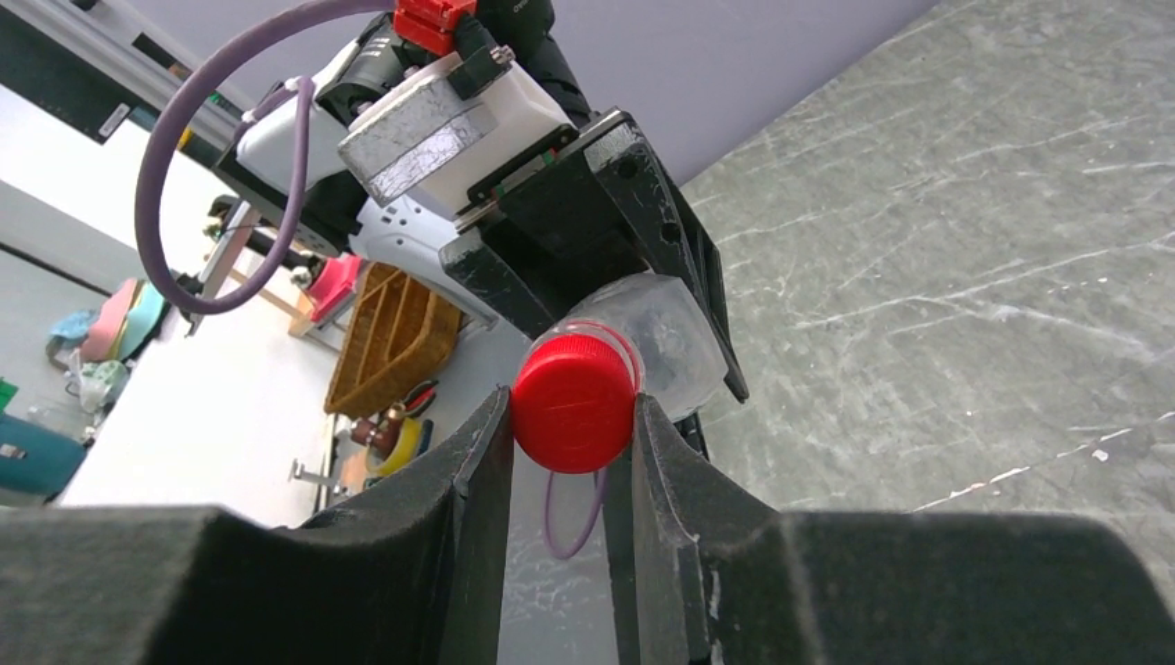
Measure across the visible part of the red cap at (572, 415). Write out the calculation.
Physical span ≈ 3.3 cm
Edges: (568, 473), (578, 333)
Span in pixels = sqrt((578 - 568)^2 + (473 - 333)^2) = 140 px
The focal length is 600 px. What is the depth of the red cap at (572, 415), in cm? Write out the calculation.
Distance = focal length * physical span / span in pixels = 600 * 3.3 / 140 = 14.1 cm
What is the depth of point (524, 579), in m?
0.62
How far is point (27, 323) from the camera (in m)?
2.67
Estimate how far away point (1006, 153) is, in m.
0.51
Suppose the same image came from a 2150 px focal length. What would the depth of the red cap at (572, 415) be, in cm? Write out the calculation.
Distance = focal length * physical span / span in pixels = 2150 * 3.3 / 140 = 50.7 cm
